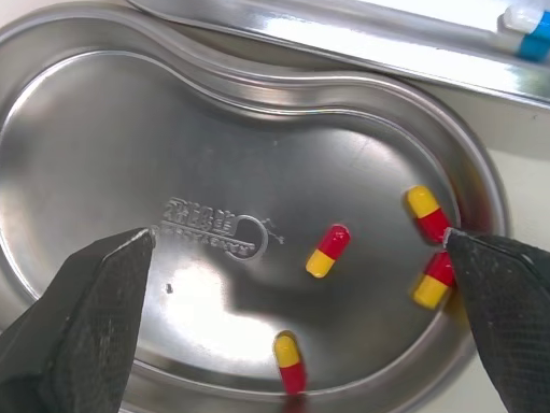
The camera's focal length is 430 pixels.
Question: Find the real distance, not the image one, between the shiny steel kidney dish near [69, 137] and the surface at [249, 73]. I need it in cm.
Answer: 7.2 cm

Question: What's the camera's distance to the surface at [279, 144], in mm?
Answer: 141 mm

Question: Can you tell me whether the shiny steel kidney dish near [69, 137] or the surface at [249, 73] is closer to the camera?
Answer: the surface at [249, 73]

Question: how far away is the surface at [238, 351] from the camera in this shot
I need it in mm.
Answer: 142 mm

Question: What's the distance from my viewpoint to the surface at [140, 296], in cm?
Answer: 9.2 cm

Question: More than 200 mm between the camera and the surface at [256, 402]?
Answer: no

